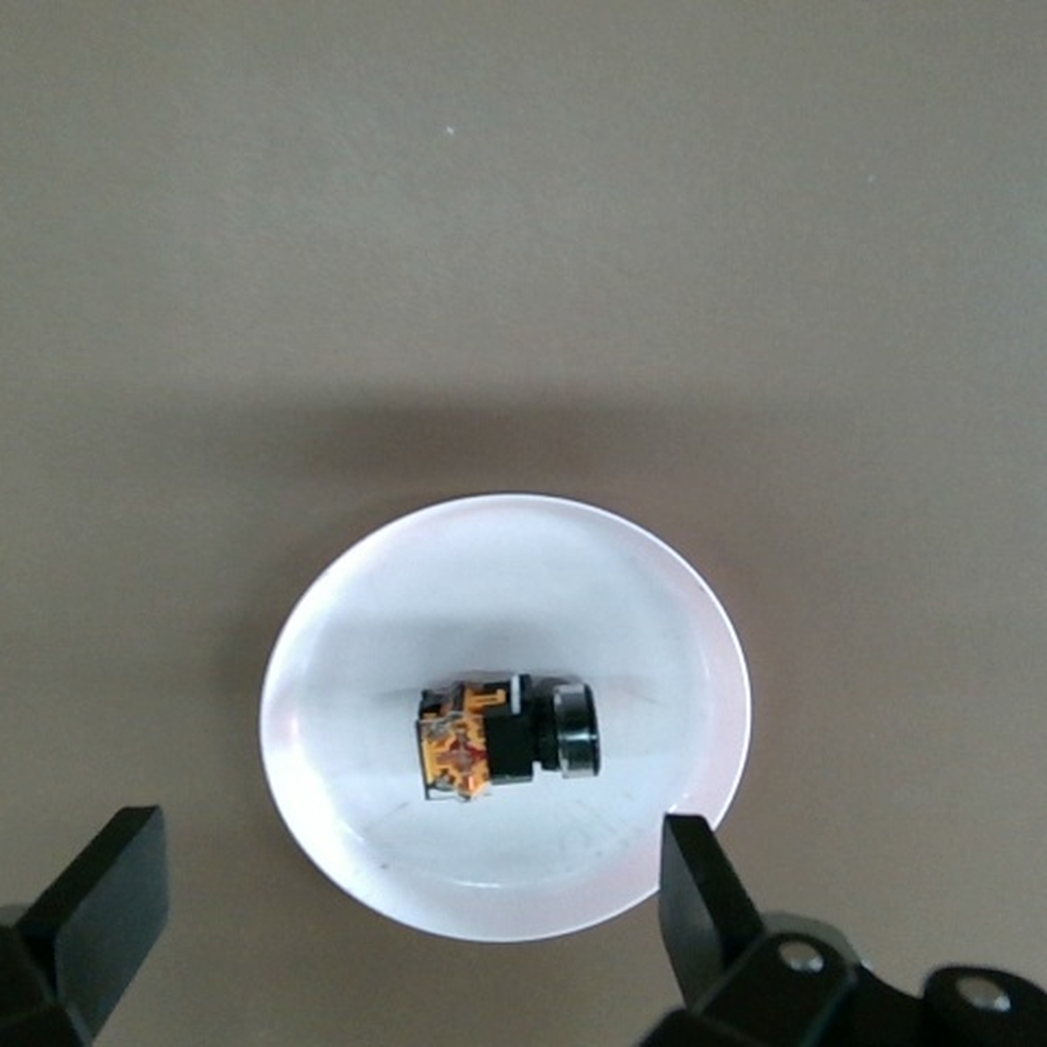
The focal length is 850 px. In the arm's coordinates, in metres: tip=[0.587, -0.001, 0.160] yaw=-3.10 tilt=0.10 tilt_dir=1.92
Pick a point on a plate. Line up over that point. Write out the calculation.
Plate: at (494, 583)
Where the gripper would land: (431, 595)
Offset right in the picture ≈ 0.023 m
Offset up in the picture ≈ 0.004 m
Picture right, in the arm's axes = (cos(yaw), sin(yaw)) = (cos(-3.10), sin(-3.10)) = (-0.999, -0.042)
Picture up, in the arm's axes = (-sin(yaw), cos(yaw)) = (0.042, -0.999)
Move = offset right × picture right + offset up × picture up = 0.023 × (-0.999, -0.042) + 0.004 × (0.042, -0.999) = (-0.023, -0.005) m
Goal = tip + move = (0.587, -0.001) + (-0.023, -0.005) = (0.564, -0.006) m
Distance to move = √((-0.023)² + (-0.005)²) = 0.024 m
Lined up before the move (within 0.02 m)? 0.024 ≥ 0.02, so no
